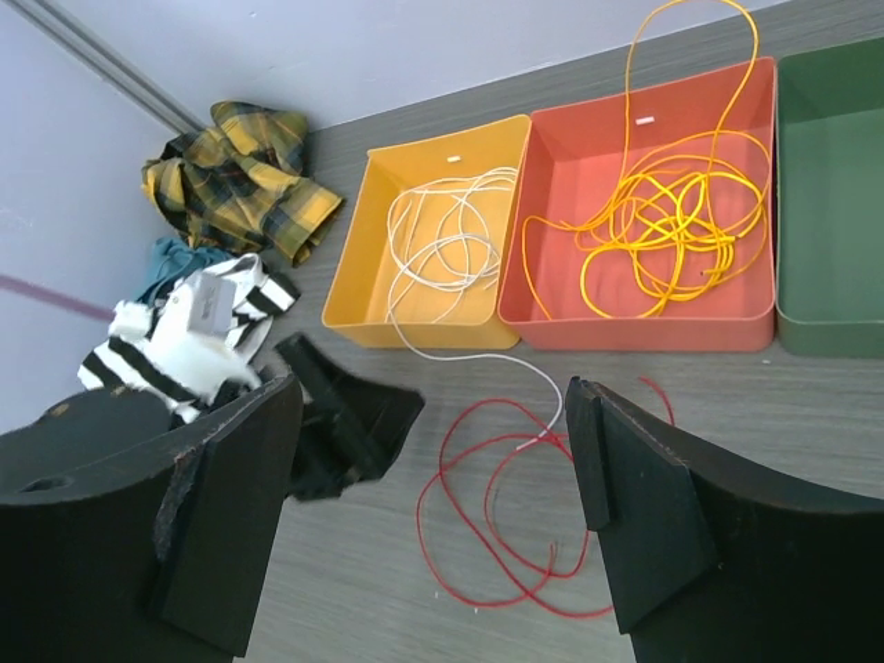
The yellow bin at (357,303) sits 409 mm from the gripper's fingertips.
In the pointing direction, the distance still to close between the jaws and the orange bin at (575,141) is 358 mm.
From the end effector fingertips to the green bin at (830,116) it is 423 mm.
